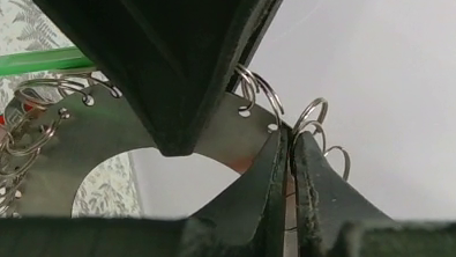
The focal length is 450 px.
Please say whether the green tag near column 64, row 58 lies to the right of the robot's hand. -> No
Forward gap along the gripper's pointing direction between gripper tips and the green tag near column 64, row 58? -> Roughly 1.9 centimeters
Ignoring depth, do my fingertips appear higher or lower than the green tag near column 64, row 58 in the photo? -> Lower
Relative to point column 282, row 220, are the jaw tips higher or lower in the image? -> Higher
